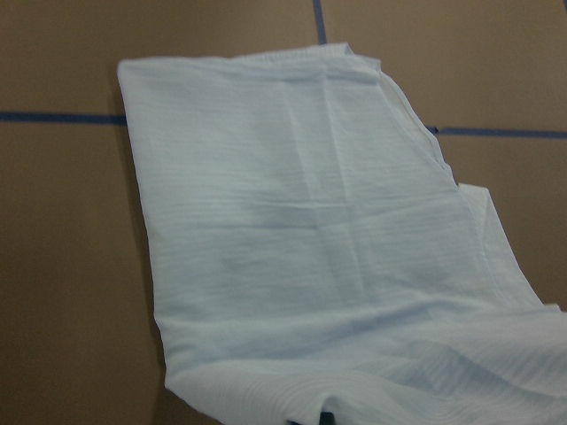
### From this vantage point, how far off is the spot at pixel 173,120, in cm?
40.6

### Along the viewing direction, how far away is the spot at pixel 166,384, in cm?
33.7

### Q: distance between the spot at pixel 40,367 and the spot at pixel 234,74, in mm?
323

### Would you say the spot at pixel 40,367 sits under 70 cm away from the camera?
Yes

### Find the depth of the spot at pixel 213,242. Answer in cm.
38.3

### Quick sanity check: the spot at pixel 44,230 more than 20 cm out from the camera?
Yes

